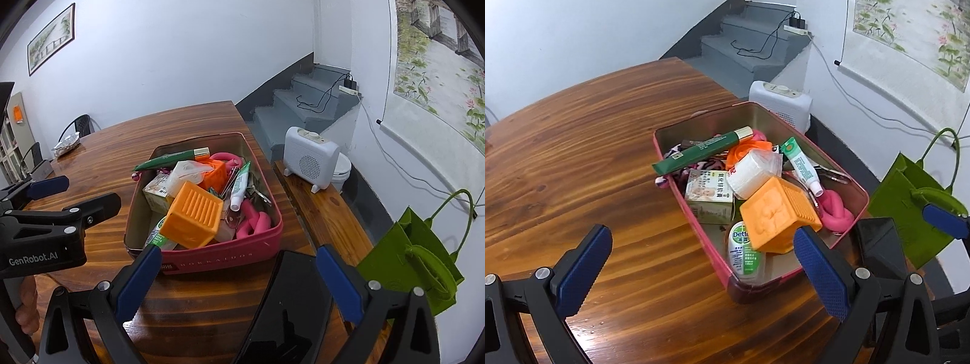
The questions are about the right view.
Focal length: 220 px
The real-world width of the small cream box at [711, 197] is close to 50 mm.
